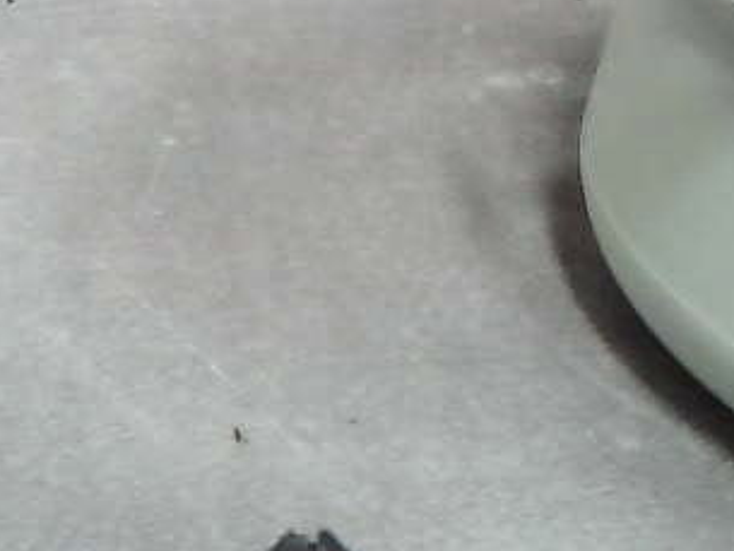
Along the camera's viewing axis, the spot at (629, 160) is 26.9 centimeters out.
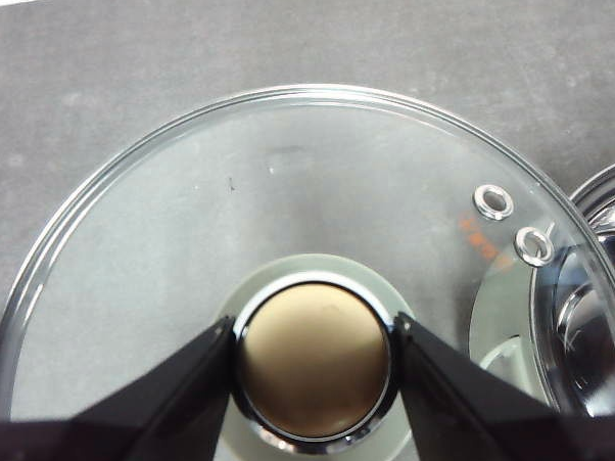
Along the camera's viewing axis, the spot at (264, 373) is 9.5 centimeters out.
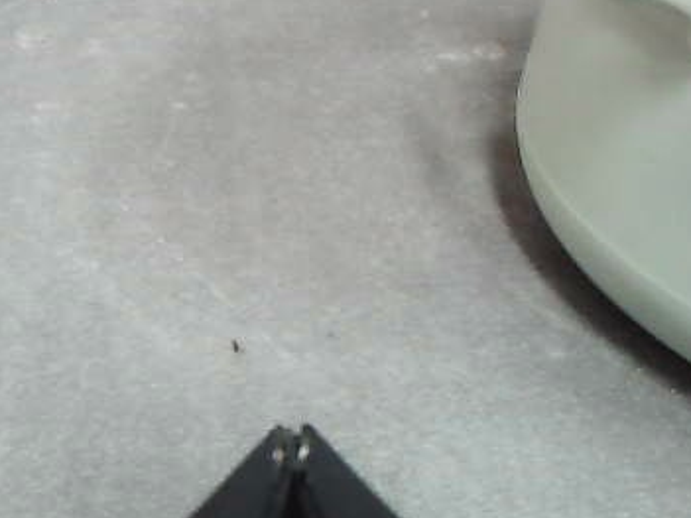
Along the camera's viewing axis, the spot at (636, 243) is 24.3 centimeters out.
